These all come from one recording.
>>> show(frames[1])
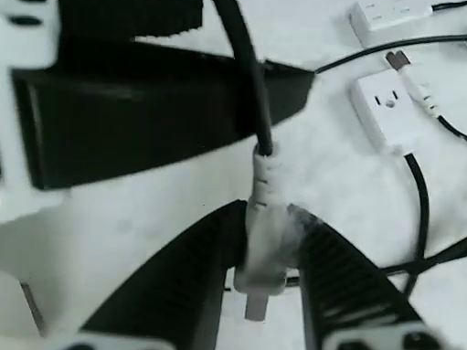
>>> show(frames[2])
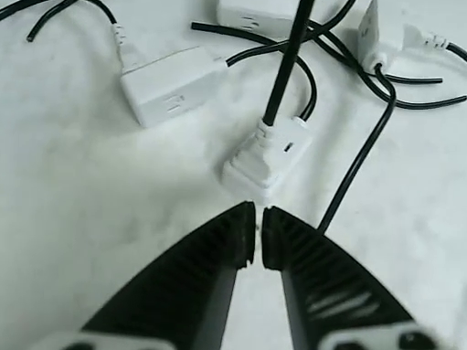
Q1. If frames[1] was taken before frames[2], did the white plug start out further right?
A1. Yes

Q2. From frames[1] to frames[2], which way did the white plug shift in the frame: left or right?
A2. Left

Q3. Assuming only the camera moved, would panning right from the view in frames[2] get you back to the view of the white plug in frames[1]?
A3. No

